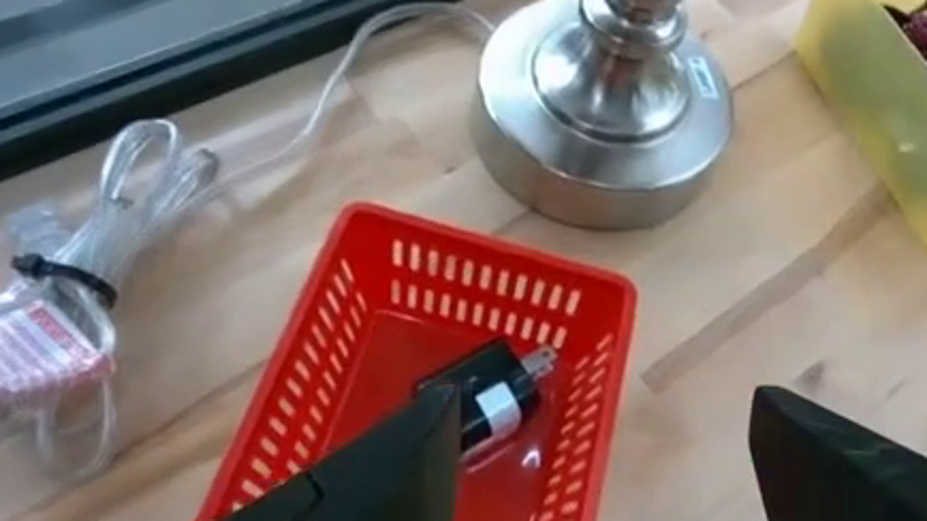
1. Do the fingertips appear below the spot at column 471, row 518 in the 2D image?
No.
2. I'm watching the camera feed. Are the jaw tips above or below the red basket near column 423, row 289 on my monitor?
In the camera image, the jaw tips are below the red basket near column 423, row 289.
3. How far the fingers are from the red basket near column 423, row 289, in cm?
I'd put it at 16.9 centimeters.
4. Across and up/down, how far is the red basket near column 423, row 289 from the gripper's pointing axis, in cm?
Go 5.8 centimeters left and 3.4 centimeters down.
